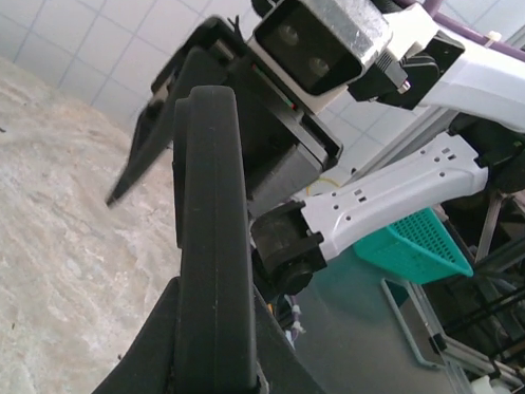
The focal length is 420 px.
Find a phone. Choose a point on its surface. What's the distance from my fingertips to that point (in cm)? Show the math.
Where the fingertips would meet: pixel (209, 297), depth ≈ 9.6 cm
Phone: pixel (414, 327), depth ≈ 76.0 cm
Ahead = object depth - fingertip depth = 76.0 - 9.6 = 66.4 cm
Right of the fingertips ≈ 38.9 cm
Down from the fingertips ≈ 28.7 cm
Total distance = sqrt(ahead^2 + right^2 + down^2) = sqrt(66.4^2 + 38.9^2 + 28.7^2) = 82.1 cm
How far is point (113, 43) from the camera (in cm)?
67.8
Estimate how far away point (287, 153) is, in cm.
20.5
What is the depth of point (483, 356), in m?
0.802
